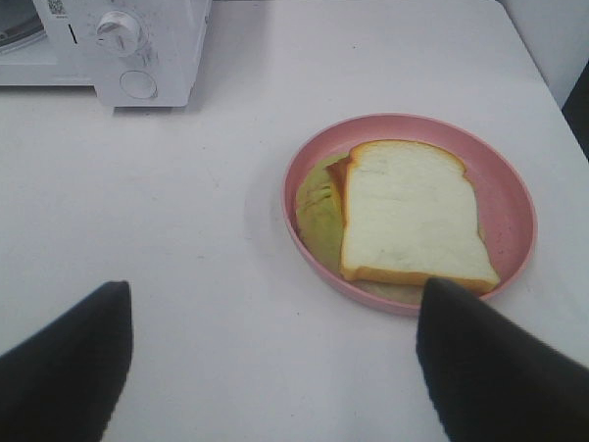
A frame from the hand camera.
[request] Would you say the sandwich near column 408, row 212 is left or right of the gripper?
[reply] Looks like right.
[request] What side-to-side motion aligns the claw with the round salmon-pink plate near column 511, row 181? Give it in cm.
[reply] 21.4 centimeters to the right, roughly.
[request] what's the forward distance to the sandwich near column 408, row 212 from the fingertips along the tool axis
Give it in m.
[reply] I'd say 0.244 meters.
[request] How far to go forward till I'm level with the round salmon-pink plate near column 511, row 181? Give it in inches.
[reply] 11.8 inches forward.
